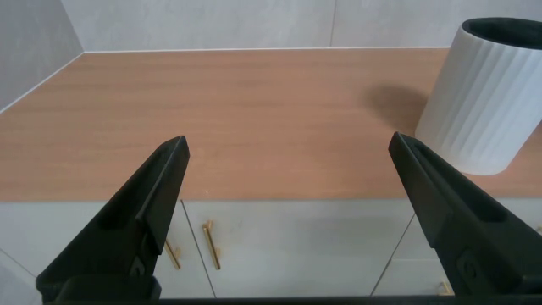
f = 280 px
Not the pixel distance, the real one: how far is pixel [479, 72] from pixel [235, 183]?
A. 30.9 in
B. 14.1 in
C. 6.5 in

B. 14.1 in

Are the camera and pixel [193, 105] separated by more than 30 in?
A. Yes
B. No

B. No

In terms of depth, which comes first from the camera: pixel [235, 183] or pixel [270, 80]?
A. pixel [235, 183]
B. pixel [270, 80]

A. pixel [235, 183]

